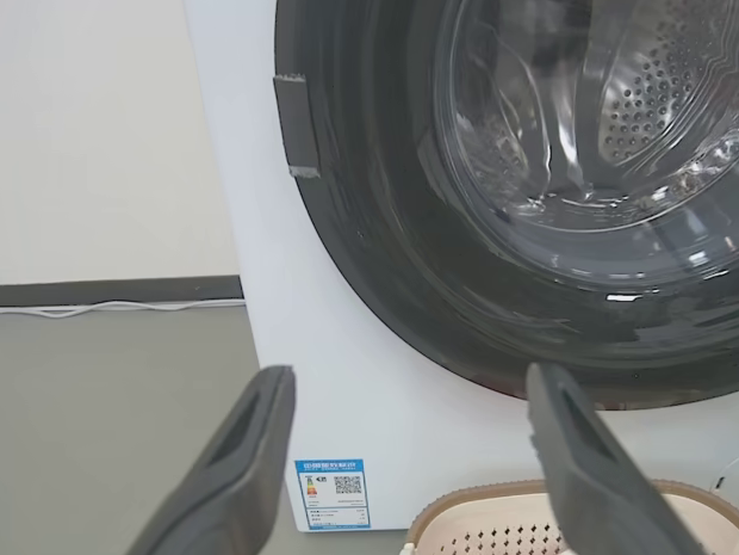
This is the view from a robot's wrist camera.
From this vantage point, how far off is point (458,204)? 46 cm
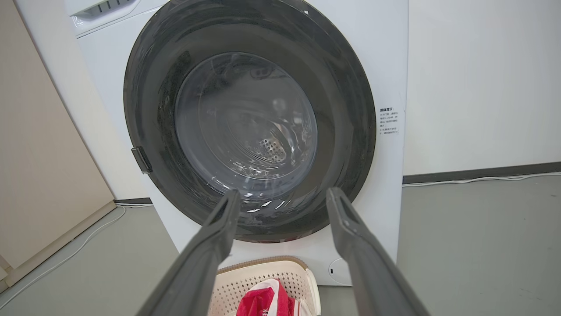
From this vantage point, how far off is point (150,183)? 51 cm
